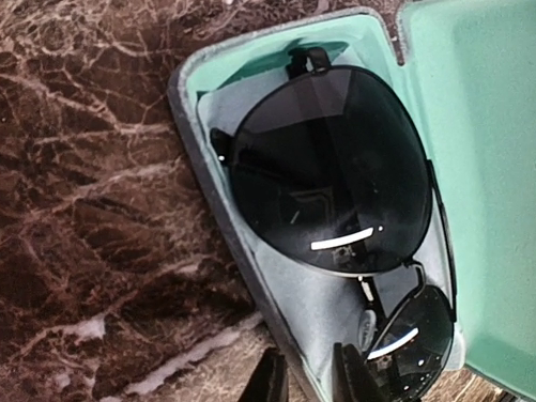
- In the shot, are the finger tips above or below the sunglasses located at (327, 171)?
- Below
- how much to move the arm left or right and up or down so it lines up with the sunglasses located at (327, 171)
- 0.4 centimeters to the right; 4.8 centimeters up
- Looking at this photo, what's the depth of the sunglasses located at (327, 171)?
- Approx. 9.2 centimeters
